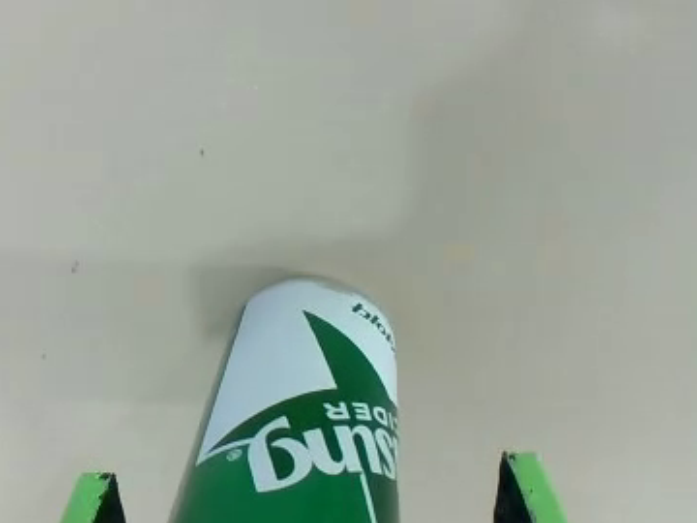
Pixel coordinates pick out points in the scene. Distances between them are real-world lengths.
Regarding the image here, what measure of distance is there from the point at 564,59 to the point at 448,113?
0.117ft

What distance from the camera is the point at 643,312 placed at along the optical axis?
20.8 cm

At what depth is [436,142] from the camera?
190 mm

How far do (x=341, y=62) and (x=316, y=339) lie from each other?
74 mm

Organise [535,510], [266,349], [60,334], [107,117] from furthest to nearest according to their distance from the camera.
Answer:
1. [60,334]
2. [107,117]
3. [266,349]
4. [535,510]

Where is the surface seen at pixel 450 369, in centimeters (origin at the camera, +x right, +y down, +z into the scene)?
(3.2, 3.4, 21.8)

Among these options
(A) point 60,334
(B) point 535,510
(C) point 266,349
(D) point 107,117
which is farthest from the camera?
(A) point 60,334

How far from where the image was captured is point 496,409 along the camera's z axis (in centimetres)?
22.4

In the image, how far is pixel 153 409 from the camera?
229 mm

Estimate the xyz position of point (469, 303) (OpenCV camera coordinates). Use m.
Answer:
(0.037, 0.012, 0.209)

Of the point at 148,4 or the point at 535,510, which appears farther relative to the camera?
the point at 148,4

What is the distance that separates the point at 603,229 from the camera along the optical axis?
0.198 meters

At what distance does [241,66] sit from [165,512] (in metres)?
0.167

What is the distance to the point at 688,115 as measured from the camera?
0.183 meters

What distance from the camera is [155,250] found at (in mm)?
206

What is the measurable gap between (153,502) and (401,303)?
124 mm

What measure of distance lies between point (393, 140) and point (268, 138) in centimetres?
3.5

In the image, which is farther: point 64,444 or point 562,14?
point 64,444

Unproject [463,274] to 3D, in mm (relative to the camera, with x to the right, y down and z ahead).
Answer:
(34, 4, 205)

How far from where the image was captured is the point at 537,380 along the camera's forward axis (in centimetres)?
21.9

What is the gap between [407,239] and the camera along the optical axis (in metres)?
0.202

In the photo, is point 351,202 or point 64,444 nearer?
point 351,202

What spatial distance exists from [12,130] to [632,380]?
0.212m
